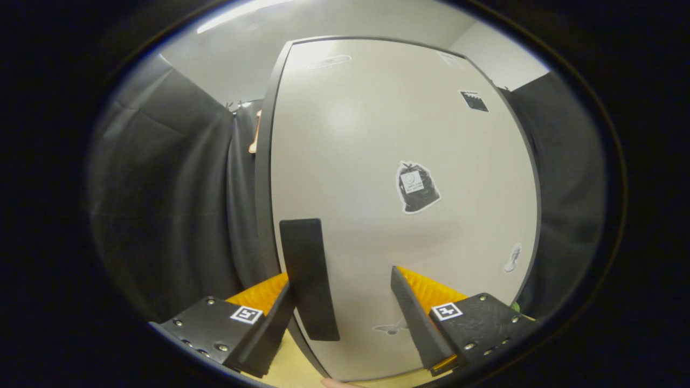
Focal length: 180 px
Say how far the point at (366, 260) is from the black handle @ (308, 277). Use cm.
5.4 cm
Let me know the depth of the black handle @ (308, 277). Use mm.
109 mm
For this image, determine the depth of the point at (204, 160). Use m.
0.575 m
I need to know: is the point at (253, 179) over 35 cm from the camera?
Yes
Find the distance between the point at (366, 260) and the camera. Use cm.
14.2 cm
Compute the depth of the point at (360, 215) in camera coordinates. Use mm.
144 mm
